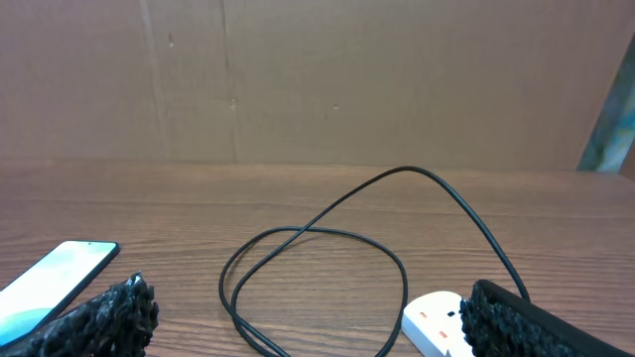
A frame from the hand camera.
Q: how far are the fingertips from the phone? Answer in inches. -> 14.5 inches
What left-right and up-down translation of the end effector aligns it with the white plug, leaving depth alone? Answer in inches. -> right 3.9 inches / down 6.2 inches
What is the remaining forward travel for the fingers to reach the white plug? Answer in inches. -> 5.1 inches
